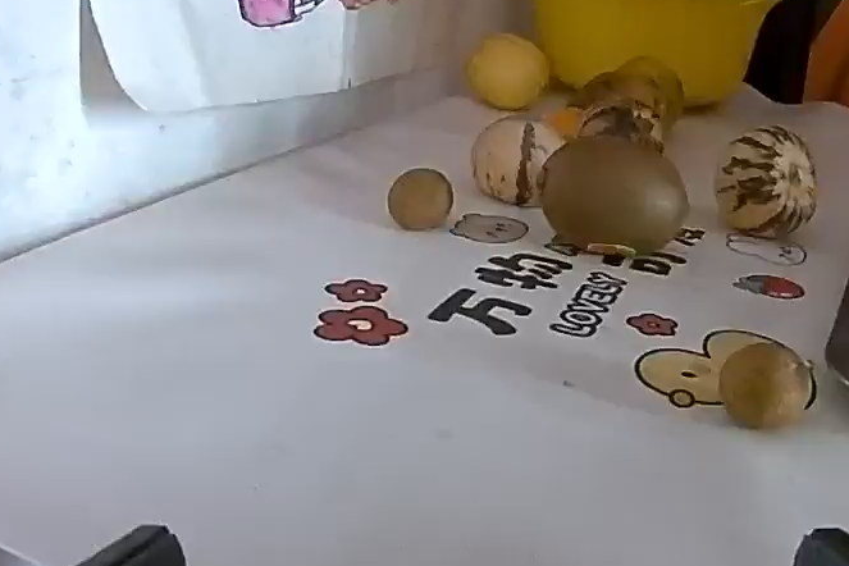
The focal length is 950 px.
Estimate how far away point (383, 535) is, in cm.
21.8
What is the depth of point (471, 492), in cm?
23.8
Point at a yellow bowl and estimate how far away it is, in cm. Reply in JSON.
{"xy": [597, 27], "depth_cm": 67.8}
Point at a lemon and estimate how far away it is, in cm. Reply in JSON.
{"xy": [505, 73], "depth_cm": 65.6}
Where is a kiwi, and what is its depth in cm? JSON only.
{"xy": [611, 195], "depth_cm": 39.1}
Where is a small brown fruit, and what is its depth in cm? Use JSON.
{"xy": [768, 386], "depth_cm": 27.0}
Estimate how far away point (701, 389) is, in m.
0.30
